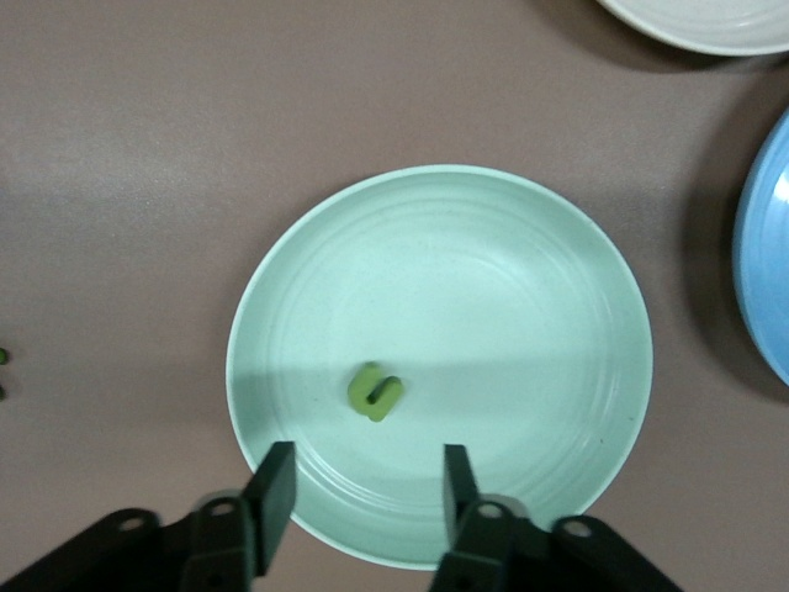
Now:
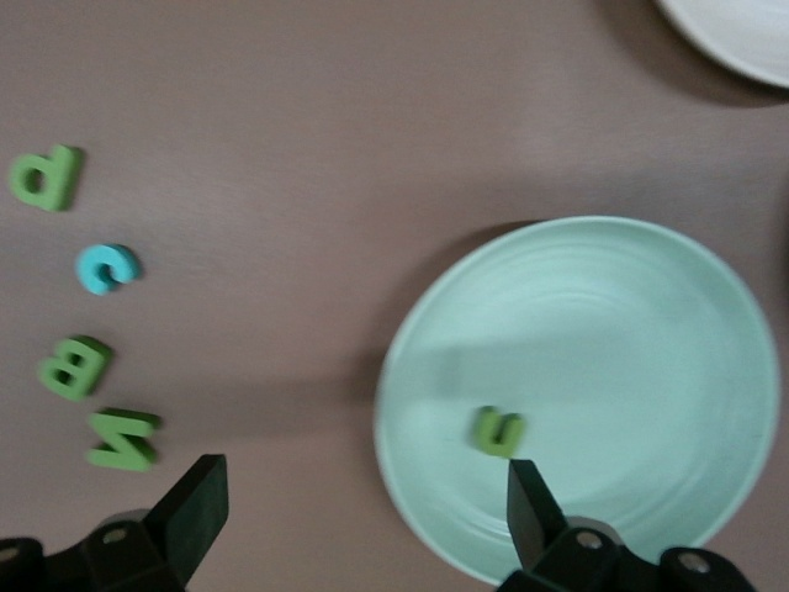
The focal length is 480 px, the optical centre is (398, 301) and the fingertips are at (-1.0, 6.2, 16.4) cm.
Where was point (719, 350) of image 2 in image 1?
[601, 327]
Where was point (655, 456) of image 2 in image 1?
[534, 434]
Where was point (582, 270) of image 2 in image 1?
[463, 229]
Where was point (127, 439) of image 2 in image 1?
out of view
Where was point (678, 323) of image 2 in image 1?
[561, 294]
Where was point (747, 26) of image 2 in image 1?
out of view
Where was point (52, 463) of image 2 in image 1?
out of view
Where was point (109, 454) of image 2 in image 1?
out of view
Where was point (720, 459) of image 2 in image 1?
[596, 441]
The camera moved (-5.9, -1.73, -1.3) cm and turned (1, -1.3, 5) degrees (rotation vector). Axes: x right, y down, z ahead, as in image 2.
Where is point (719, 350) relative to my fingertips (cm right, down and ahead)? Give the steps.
In image 1: (601, 327)
Lens distortion: small
Without the rotation = (601, 327) rotated by (-1, 1.3, -5) degrees = (616, 317)
Shift in x = 616 - 719 = -103 px
Pixels from centre = 616 - 398 = 218 px
Depth = (focal length * move right - pixels from centre * move ahead) / shift = (480 * (-5.9) - 218 * (-1.3)) / (-103) = (-2832 - (-283.4)) / (-103) = -2548.6 / (-103) = 24.7 cm
Right of the camera ≈ 16.7 cm
Down from the camera ≈ 2.6 cm
From the fingertips = (right, down, depth) - fingertips = (16.7, 2.6, 24.7) - (-1.0, 6.2, 16.4) = (17.7, -3.6, 8.3) cm
Between the fingers? no
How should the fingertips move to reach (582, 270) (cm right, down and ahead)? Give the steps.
In image 1: (463, 229)
Lens distortion: small
Without the rotation = (463, 229) rotated by (-1, 1.3, -5) degrees = (468, 231)
Shift in x = 468 - 582 = -114 px
Pixels from centre = 468 - 398 = 70 px
Depth = (focal length * move right - pixels from centre * move ahead) / shift = (480 * (-5.9) - 70 * (-1.3)) / (-114) = (-2832 - (-91)) / (-114) = -2741 / (-114) = 24.0 cm
Right of the camera = (x - centre x) * depth / focal length = (582 - 398) * 24.0 / 480 = 9.2 cm
Down from the camera = (y - centre y) * depth / focal length = (270 - 301) * 24.0 / 480 = -1.6 cm
From the fingertips = (right, down, depth) - fingertips = (9.2, -1.6, 24.0) - (-1.0, 6.2, 16.4) = (10.2, -7.8, 7.6) cm
Between the fingers? no
